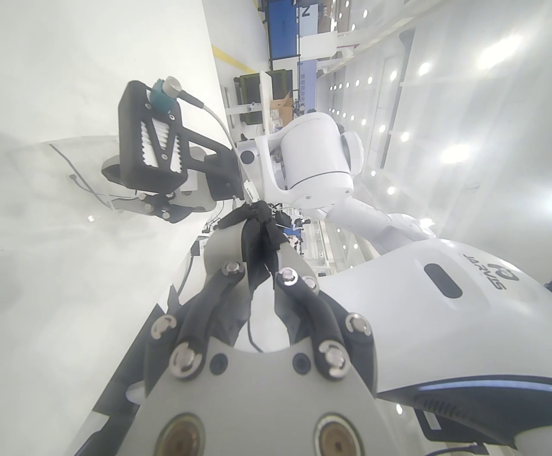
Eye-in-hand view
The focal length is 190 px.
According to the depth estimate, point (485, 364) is 0.24 m from the camera.
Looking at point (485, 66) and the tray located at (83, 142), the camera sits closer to the tray located at (83, 142).
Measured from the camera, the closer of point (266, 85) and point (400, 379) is point (400, 379).
